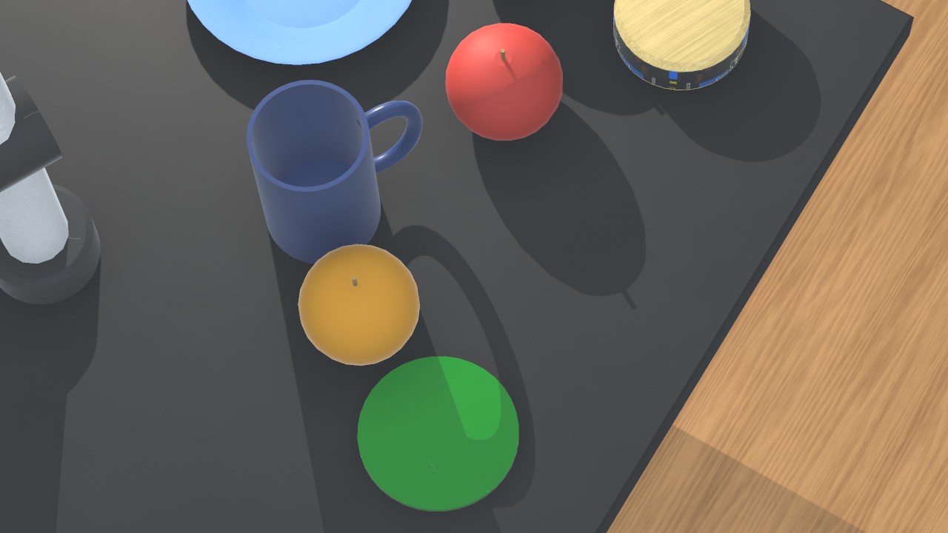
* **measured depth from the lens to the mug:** 5.7 ft
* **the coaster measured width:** 0.3 ft
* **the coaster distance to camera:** 5.5 ft
